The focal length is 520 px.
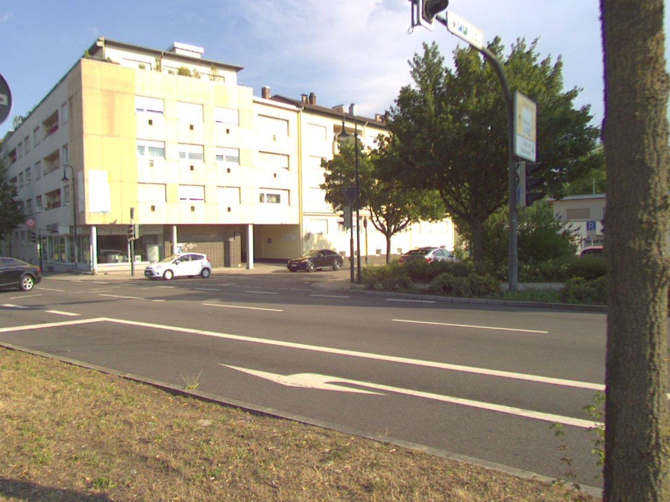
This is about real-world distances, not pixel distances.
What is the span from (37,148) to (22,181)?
7.32 m

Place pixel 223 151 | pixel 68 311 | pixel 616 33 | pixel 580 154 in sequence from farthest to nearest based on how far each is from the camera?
pixel 223 151 → pixel 580 154 → pixel 68 311 → pixel 616 33

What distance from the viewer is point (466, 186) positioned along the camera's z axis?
19.3m

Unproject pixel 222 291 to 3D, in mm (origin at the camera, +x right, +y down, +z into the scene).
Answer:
(-4287, 1518, 19362)

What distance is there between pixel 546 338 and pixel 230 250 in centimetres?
3259

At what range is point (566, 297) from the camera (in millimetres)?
13242

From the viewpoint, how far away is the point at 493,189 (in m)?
19.1

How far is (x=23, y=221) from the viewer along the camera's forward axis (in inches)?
1620

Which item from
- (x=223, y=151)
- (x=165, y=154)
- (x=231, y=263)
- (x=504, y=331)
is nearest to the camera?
(x=504, y=331)

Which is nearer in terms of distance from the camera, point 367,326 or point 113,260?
point 367,326

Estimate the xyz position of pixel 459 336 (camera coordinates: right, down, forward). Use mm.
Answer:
(2040, 1392, 8967)

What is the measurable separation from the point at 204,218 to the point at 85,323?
1013 inches

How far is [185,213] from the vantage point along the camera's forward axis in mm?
34470

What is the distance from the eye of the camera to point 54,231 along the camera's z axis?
36.5 m

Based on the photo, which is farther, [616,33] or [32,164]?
[32,164]

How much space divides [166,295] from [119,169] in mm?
16577

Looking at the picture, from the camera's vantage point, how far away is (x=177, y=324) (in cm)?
1035

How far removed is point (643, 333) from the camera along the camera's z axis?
9.17 m

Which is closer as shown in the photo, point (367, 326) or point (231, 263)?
point (367, 326)

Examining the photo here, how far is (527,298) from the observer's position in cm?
1354

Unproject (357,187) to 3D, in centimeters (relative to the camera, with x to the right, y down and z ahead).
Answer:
(108, -309, 2609)

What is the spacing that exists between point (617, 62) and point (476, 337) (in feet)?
24.1

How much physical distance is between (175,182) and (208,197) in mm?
2620
